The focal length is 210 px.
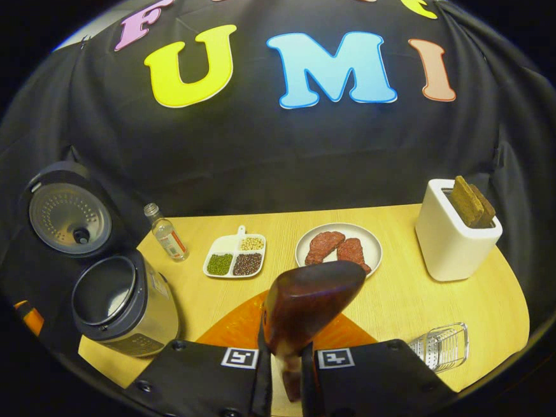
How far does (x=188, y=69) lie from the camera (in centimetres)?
49.0

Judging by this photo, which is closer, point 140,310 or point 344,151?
point 140,310

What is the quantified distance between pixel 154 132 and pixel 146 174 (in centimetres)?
20.7

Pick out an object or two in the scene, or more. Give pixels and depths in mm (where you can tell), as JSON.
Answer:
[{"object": "cooker", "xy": [122, 300]}, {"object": "wire chopstick holder", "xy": [441, 346]}, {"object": "wooden table", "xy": [399, 306], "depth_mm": 313}, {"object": "small bottle", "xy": [165, 233], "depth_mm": 508}, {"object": "white toaster", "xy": [456, 230], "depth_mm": 259}]

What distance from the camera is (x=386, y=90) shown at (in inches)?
19.36

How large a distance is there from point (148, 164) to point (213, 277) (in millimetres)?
587

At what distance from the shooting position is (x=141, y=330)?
0.730 feet

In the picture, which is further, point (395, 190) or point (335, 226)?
point (395, 190)

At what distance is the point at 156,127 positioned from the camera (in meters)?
0.62

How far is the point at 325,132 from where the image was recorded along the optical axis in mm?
594

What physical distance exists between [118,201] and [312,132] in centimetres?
95.7

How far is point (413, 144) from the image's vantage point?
1.895 feet

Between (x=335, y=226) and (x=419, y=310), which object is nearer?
(x=419, y=310)

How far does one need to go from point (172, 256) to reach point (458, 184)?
0.78 metres

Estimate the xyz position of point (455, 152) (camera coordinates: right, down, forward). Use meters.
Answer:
(0.713, -0.261, 0.565)

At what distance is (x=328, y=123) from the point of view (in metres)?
0.58

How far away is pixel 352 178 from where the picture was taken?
666 mm

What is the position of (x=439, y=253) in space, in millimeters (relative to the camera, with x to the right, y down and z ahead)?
(324, 104, 310)
